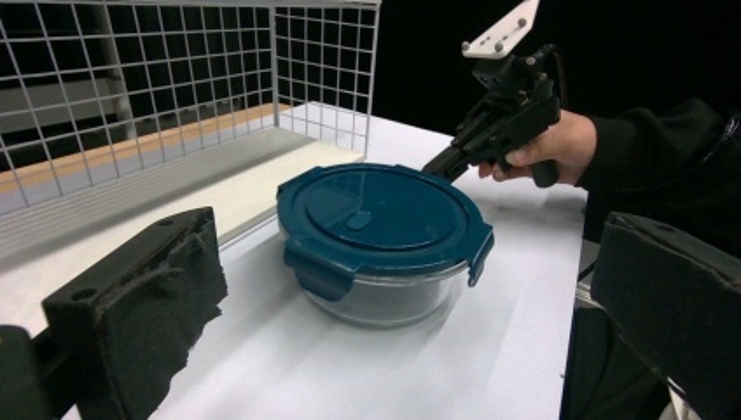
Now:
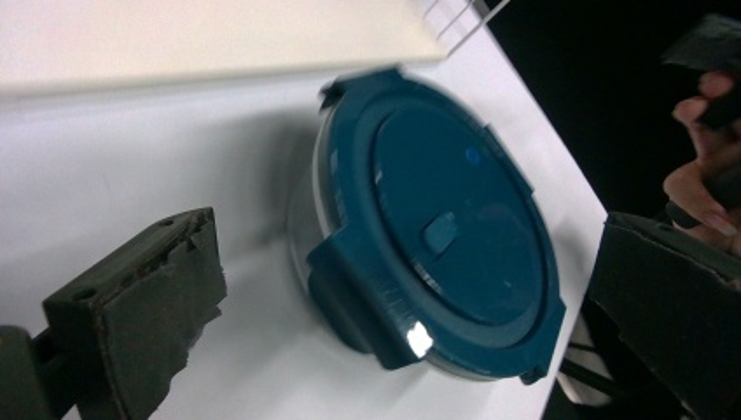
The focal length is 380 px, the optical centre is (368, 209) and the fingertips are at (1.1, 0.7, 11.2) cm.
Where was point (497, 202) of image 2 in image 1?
[405, 192]
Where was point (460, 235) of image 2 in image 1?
[376, 217]
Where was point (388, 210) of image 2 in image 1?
[320, 223]
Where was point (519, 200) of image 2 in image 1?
[425, 183]
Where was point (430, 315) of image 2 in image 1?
[360, 255]
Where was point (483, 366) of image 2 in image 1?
[406, 264]
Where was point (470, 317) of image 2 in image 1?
[396, 249]
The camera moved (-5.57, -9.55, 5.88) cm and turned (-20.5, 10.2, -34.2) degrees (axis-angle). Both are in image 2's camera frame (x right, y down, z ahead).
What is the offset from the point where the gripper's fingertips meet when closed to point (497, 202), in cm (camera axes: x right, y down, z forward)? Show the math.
Match in image 1: (405, 192)
Lens distortion: small
With the camera's turn undone = (405, 192) rotated by (20.5, -10.2, 34.2) degrees = (386, 62)
Disparity in y = 62 - 202 = -140 px
Pixels from centre = 62 - 209 = -147 px
Depth = (focal length × move down - pixels from centre × move ahead) / disparity = (380 × (-9.55) - (-147) × 5.88) / (-140) = (-3629 - (-864.36)) / (-140) = -2764.64 / (-140) = 19.7 cm
Right of the camera = (x - centre x) × depth / focal length = (497 - 368) × 19.7 / 380 = 6.7 cm
Down from the camera = (y - centre y) × depth / focal length = (202 - 209) × 19.7 / 380 = -0.4 cm
From the fingertips = (right, down, depth) - fingertips = (6.7, -0.4, 19.7) - (1.1, 0.7, 11.2) = (5.6, -1.1, 8.5) cm
Is that point where the fingertips would close? no
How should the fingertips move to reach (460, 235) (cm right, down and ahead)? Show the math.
Match in image 1: (376, 217)
Lens distortion: small
With the camera's turn undone = (376, 217) rotated by (20.5, -10.2, 34.2) degrees = (345, 66)
Disparity in y = 66 - 235 = -169 px
Pixels from centre = 66 - 209 = -143 px
Depth = (focal length × move down - pixels from centre × move ahead) / disparity = (380 × (-9.55) - (-143) × 5.88) / (-169) = (-3629 - (-840.84)) / (-169) = -2788.16 / (-169) = 16.5 cm
Right of the camera = (x - centre x) × depth / focal length = (460 - 368) × 16.5 / 380 = 4.0 cm
Down from the camera = (y - centre y) × depth / focal length = (235 - 209) × 16.5 / 380 = 1.1 cm
From the fingertips = (right, down, depth) - fingertips = (4.0, 1.1, 16.5) - (1.1, 0.7, 11.2) = (2.9, 0.4, 5.3) cm
Is that point where the fingertips would close? no
